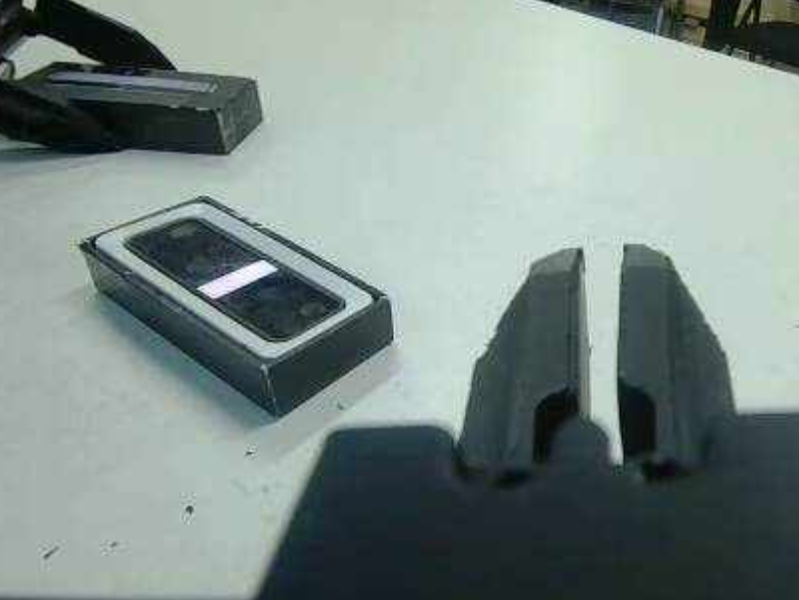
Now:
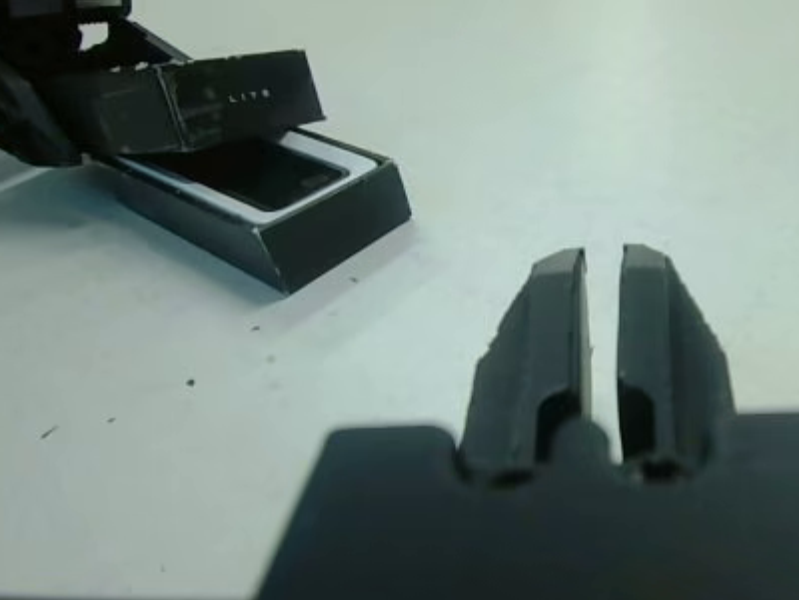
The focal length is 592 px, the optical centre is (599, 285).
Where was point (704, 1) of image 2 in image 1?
[657, 126]
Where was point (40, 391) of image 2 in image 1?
[34, 503]
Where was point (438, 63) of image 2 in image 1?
[413, 157]
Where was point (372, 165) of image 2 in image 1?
[368, 299]
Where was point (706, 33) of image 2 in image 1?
[657, 164]
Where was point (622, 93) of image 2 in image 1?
[583, 222]
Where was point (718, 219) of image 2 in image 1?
hidden
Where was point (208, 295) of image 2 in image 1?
[197, 409]
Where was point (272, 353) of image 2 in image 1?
[266, 482]
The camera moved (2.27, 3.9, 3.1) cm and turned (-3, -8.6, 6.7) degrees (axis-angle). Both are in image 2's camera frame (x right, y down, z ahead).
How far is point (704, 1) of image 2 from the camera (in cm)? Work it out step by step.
In image 1: (657, 126)
Lens distortion: small
Without the rotation = (657, 126) rotated by (3, 8.6, -6.7) degrees = (728, 77)
Disparity in y = 77 - 1 = 76 px
Pixels from centre = 77 - 285 = -208 px
Depth = (focal length * move down - pixels from centre * move ahead) / disparity = (592 * 3.9 - (-208) * 3.1) / 76 = (2308.8 - (-644.8)) / 76 = 2953.6 / 76 = 38.9 cm
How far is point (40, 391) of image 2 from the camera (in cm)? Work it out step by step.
In image 1: (34, 503)
Lens distortion: too large to triangulate
Depth by eye ~ 14.8 cm
